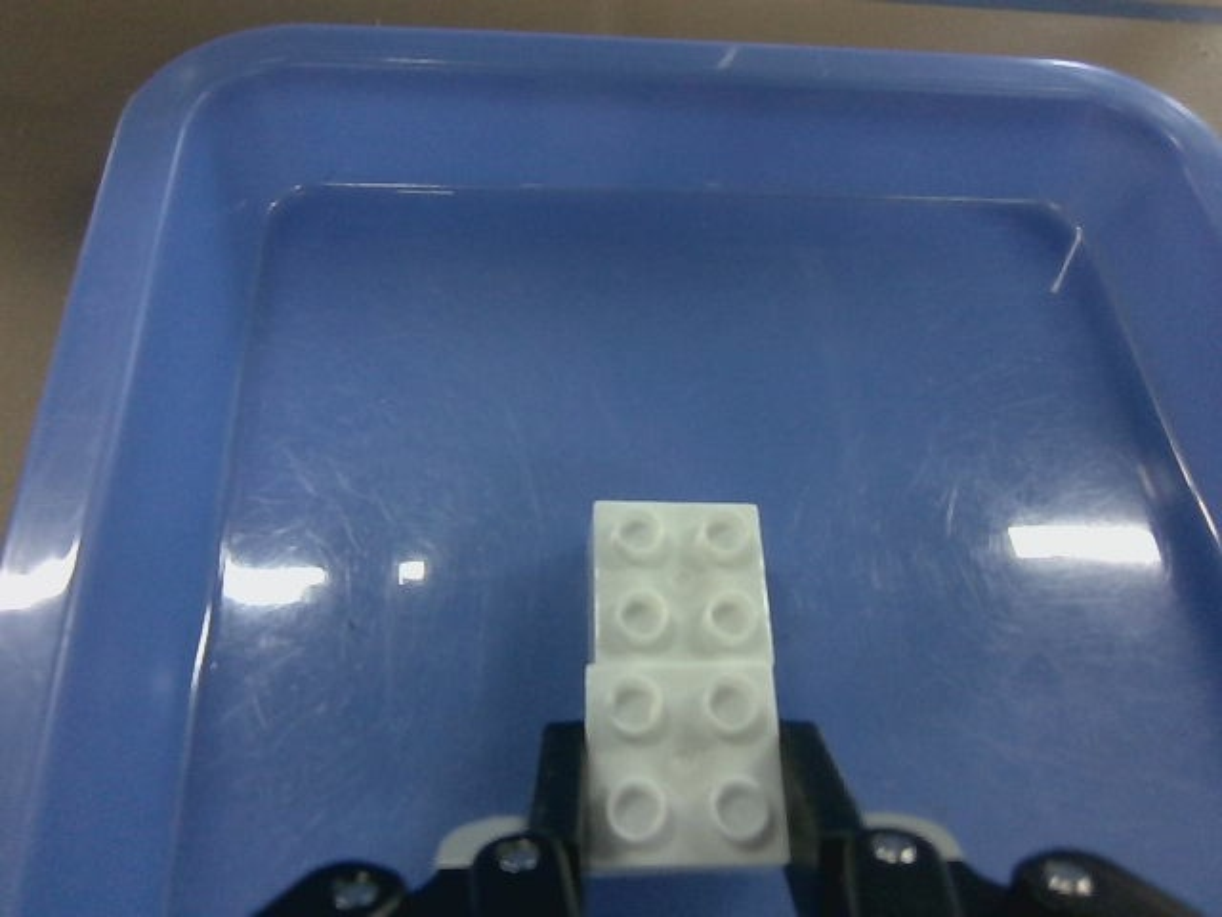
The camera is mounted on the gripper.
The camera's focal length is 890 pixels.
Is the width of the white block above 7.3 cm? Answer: No
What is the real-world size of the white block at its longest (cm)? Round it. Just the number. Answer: 6
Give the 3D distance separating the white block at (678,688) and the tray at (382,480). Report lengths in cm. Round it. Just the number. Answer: 8
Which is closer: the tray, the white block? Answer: white block
